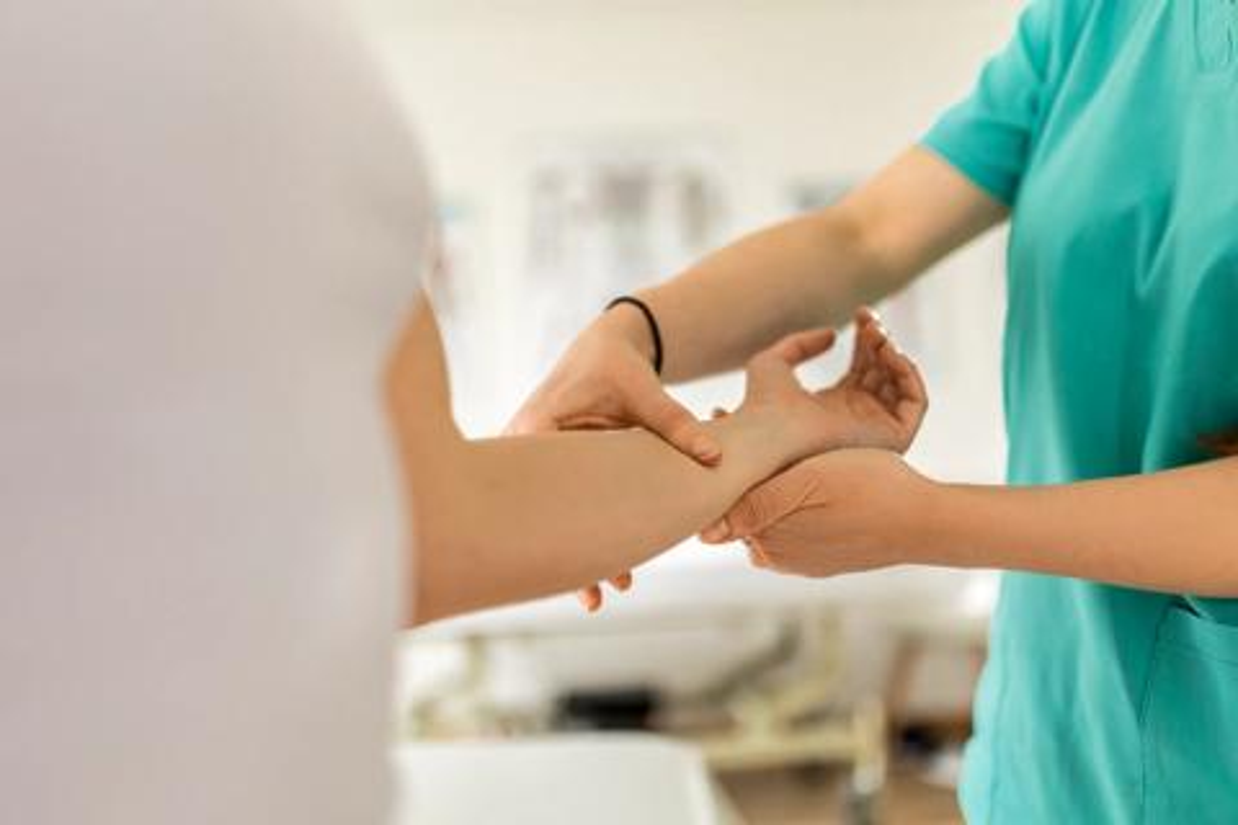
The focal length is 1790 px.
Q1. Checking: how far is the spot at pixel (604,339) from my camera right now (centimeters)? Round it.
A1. 113

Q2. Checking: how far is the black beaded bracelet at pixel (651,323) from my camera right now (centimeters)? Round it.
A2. 115

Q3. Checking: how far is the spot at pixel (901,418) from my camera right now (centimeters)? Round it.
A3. 115

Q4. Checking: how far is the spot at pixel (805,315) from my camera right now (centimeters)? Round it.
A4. 121

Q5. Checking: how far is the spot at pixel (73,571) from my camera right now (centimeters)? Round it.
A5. 71

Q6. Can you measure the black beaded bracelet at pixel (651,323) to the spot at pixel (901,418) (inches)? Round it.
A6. 7

